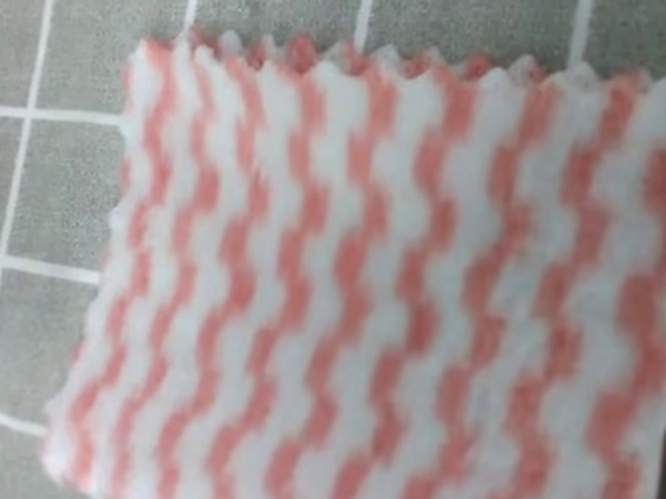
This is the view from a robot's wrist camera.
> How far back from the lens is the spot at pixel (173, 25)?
~23.0cm
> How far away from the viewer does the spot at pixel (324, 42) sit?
~20.8cm
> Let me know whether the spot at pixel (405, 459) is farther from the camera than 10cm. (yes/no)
Yes
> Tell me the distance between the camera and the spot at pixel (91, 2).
~24.5cm
